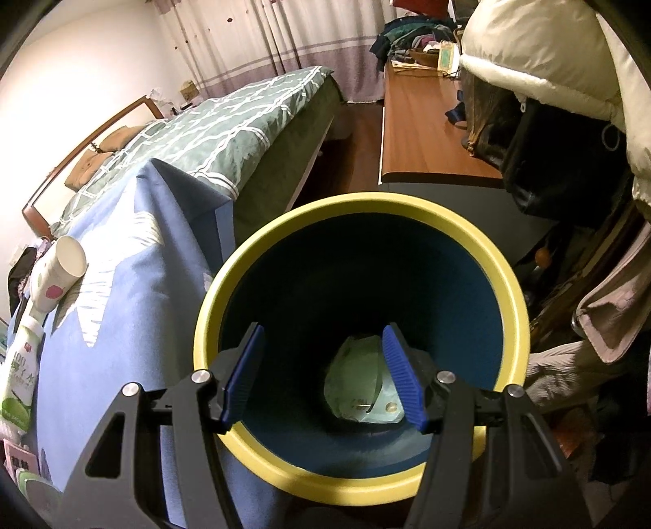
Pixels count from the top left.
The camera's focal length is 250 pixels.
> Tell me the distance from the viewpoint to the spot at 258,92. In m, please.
1.293 m
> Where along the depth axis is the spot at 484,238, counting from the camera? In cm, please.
15.9 cm
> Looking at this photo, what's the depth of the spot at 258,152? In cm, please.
75.6 cm
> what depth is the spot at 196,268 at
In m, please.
0.260 m
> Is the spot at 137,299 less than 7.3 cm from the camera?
no
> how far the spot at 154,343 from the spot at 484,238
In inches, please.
9.5 in
